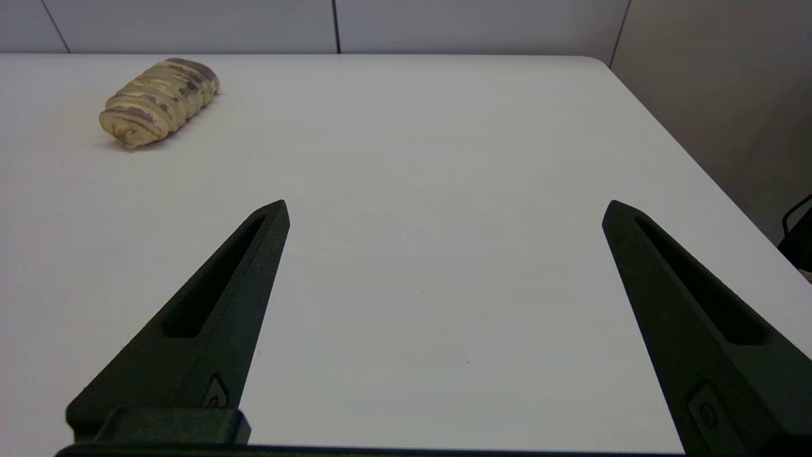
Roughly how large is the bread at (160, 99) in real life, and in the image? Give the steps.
Real size ≈ 12.5 cm
Edge pixels: (114, 136), (204, 65)
Apparent size = √((204 - 114)² + (136 - 65)²) = 115 px
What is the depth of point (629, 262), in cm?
11.1
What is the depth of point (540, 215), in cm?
34.2
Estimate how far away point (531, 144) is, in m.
0.42
